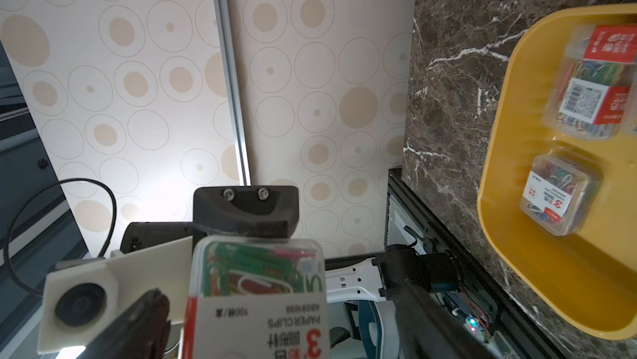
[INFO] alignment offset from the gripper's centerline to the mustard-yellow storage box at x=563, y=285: right 0.276 m and down 0.141 m
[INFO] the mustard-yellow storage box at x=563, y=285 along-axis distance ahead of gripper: 0.120 m
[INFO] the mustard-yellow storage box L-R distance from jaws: right 0.276 m
